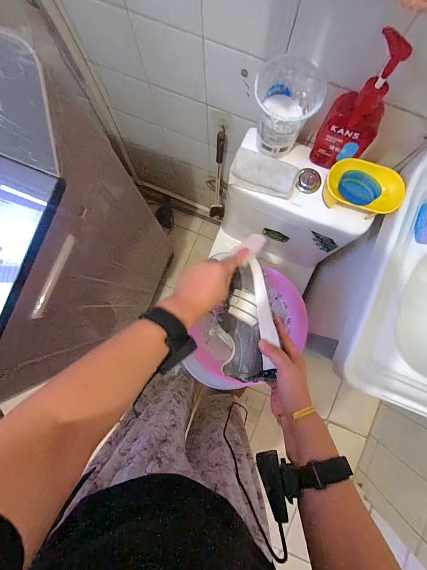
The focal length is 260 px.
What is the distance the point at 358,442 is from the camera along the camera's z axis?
122.9 cm

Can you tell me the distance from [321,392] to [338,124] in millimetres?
1218

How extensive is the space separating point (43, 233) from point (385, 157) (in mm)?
683

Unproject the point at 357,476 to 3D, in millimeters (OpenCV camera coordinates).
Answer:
(673, 897, 1207)

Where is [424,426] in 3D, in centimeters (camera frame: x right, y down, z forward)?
(79.8, 53.5, 97.3)

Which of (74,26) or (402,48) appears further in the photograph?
(74,26)

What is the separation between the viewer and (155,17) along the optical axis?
48.7 cm

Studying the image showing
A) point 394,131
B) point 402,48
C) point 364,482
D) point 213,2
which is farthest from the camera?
point 364,482

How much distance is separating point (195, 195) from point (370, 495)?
1544 mm

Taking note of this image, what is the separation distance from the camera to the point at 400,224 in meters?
0.513

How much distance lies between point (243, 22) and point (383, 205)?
425 mm

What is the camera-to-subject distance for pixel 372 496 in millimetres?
1123

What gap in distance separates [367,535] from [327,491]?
2.00 inches

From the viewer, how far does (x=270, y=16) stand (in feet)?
1.347

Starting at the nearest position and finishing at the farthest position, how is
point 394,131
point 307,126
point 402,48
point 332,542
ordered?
point 332,542 → point 402,48 → point 394,131 → point 307,126

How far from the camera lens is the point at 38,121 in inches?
12.07

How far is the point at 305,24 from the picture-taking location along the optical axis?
1.326 feet

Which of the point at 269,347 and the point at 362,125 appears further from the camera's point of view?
the point at 362,125

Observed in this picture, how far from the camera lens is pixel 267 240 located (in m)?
0.890

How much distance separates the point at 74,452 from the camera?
243mm

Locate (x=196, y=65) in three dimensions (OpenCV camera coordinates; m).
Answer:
(-0.037, -0.475, 0.558)

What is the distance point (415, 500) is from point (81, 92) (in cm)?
180.0

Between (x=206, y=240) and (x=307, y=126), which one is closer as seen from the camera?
(x=307, y=126)
